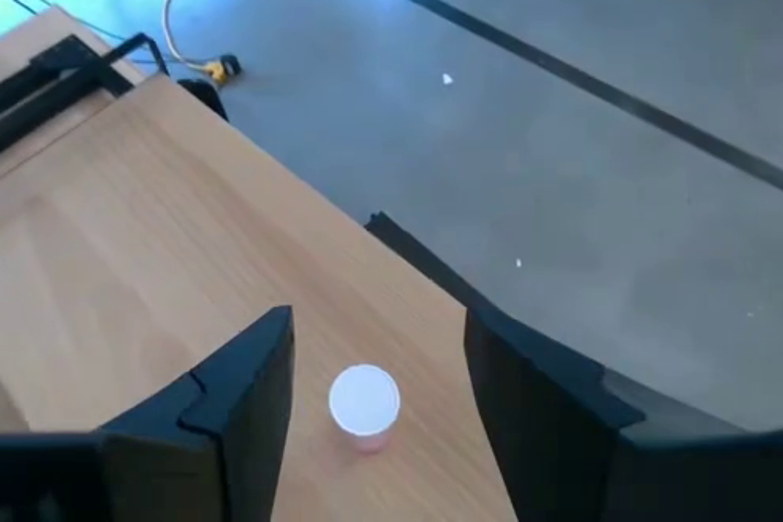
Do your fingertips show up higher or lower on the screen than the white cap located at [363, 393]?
higher
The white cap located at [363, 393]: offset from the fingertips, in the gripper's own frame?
left 0.002 m, down 0.065 m and forward 0.062 m
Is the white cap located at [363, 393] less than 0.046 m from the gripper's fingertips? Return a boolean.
false
